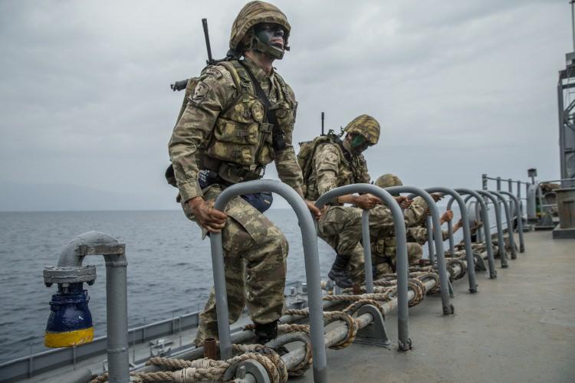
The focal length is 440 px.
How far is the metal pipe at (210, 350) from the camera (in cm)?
201.0
